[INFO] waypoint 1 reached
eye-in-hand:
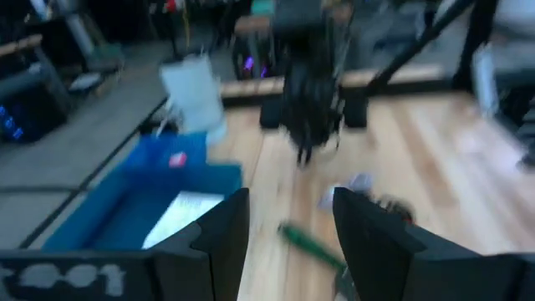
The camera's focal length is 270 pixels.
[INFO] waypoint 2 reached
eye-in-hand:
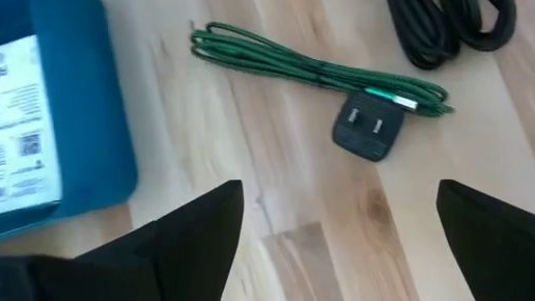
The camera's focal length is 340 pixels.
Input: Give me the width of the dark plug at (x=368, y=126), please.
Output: about 3.2 cm
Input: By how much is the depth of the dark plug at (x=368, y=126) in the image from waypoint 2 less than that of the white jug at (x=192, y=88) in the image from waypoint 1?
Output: 39.1 cm
